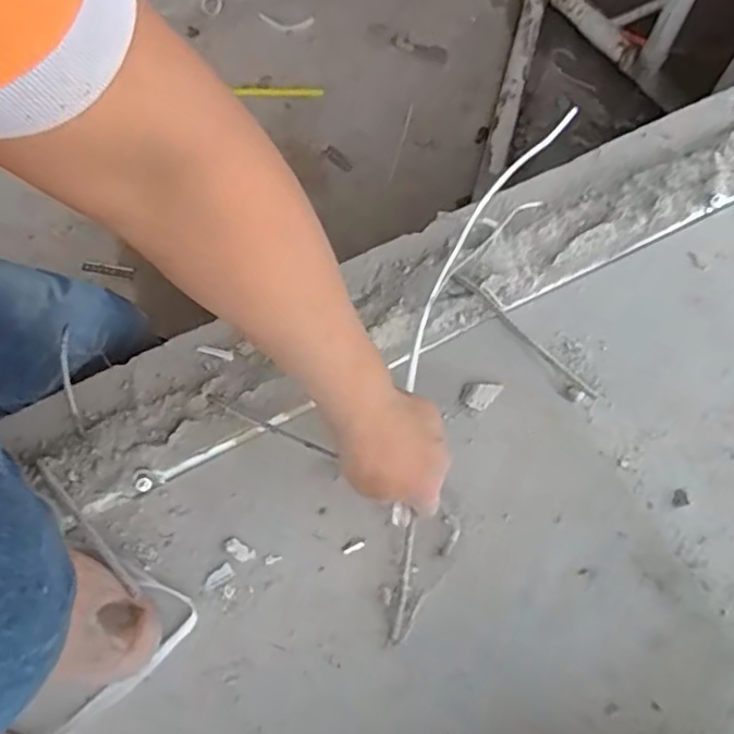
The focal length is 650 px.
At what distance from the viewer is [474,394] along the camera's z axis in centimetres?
61.5

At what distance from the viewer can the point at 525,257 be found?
26.86 inches

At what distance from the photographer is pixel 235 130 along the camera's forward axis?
28.4 cm

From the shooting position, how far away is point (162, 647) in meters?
0.537

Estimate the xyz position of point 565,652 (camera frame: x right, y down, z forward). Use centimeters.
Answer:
(16.1, 23.2, 52.7)

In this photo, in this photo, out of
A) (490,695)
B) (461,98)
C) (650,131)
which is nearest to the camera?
(490,695)

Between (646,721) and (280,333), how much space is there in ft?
1.374

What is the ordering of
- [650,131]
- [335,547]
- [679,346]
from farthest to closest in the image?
[650,131] > [679,346] > [335,547]

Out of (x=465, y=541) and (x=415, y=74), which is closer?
(x=465, y=541)

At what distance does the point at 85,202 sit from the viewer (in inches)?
11.34

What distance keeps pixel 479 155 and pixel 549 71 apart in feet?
1.021

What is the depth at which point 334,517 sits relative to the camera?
0.578 m

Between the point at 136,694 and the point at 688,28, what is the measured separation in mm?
1753

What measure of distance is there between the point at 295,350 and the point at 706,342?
452 millimetres

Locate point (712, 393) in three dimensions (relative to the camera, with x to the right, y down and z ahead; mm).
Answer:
(322, 25, 608)

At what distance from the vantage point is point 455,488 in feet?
1.923

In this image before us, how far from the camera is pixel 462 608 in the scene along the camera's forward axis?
0.547m

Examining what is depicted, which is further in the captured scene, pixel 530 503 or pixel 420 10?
pixel 420 10

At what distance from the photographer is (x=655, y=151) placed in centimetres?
74.3

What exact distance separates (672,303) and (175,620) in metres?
0.552

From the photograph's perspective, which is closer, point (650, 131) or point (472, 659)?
point (472, 659)

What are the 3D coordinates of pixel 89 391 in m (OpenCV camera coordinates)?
(-0.275, 0.024, 0.642)

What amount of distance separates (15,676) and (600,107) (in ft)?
5.203
